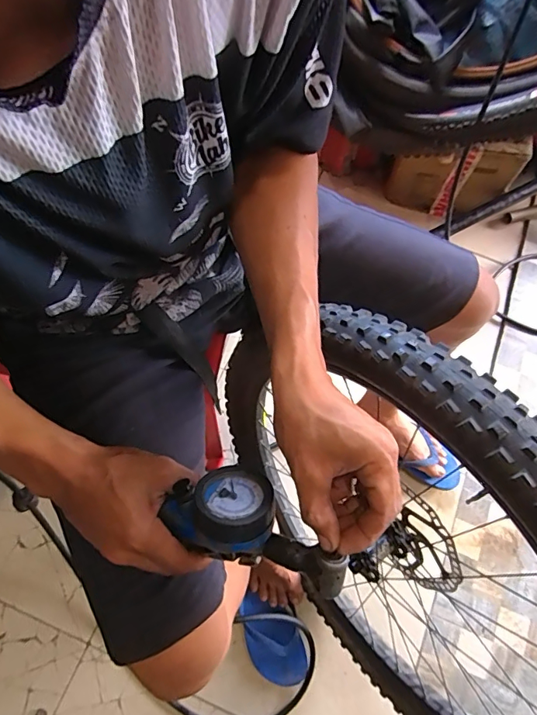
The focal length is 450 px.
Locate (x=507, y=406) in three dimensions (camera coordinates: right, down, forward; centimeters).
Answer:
(19.1, 3.9, 36.1)

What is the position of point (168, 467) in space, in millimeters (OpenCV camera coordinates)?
(-85, 93, 382)

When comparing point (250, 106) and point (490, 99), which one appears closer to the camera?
point (250, 106)

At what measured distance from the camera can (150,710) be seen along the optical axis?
824mm

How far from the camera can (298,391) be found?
0.329 m

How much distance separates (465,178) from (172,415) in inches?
39.87

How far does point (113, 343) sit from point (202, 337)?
0.108m

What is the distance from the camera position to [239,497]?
0.352 metres

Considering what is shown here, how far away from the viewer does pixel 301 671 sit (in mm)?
853

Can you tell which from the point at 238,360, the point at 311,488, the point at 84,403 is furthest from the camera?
the point at 238,360

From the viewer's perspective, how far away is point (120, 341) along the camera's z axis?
1.584 ft

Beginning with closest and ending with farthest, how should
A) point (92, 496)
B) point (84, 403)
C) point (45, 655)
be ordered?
1. point (92, 496)
2. point (84, 403)
3. point (45, 655)

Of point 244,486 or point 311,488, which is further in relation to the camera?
point 244,486

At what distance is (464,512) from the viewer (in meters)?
0.984

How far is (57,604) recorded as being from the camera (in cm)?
87.3

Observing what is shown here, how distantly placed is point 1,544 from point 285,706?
24.86 inches

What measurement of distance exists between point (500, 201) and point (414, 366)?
1.005m

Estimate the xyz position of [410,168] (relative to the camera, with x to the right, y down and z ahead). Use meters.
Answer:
(0.352, -0.467, 1.117)

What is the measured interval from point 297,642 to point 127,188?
895 millimetres

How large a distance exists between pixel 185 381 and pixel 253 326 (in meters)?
0.159

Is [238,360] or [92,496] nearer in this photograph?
[92,496]

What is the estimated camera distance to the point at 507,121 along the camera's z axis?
2.965ft

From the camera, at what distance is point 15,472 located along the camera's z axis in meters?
0.365
